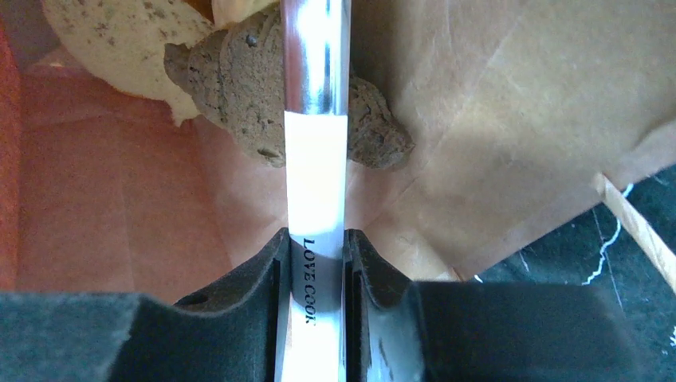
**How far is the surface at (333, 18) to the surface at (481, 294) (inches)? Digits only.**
3.4

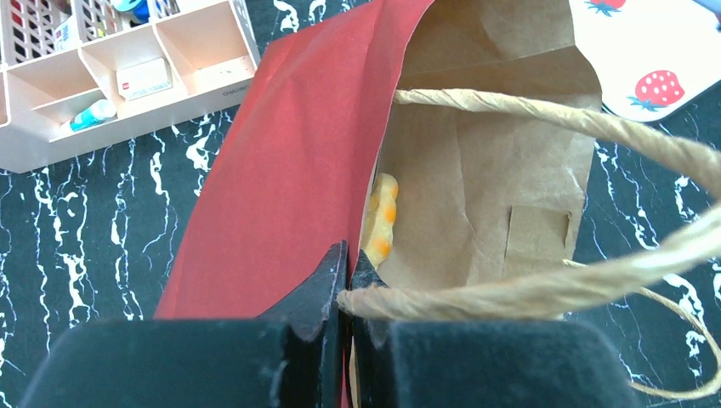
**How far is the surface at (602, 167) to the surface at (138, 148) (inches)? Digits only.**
20.8

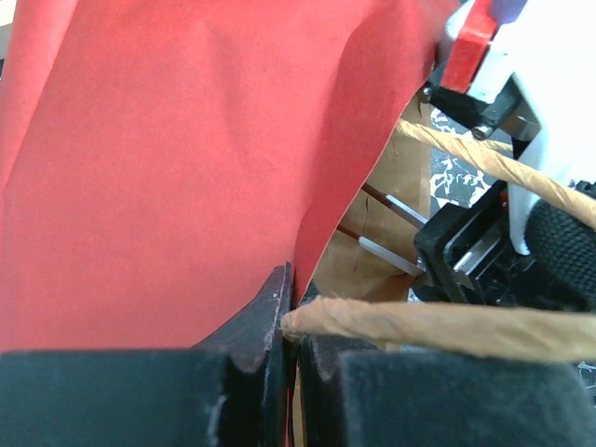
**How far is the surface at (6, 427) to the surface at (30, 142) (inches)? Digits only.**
8.4

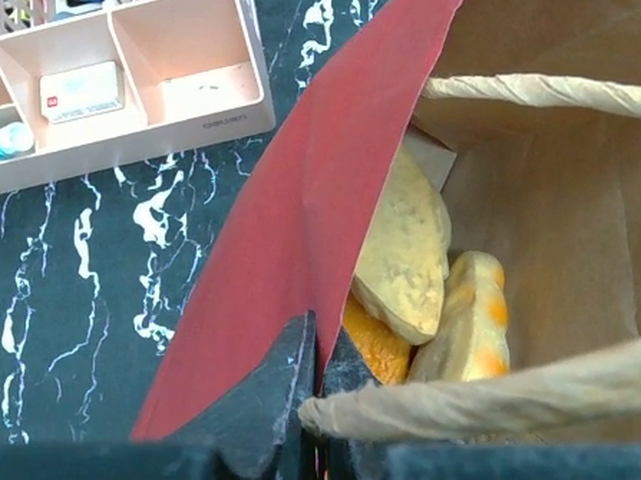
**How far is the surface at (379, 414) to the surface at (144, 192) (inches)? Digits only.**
15.8

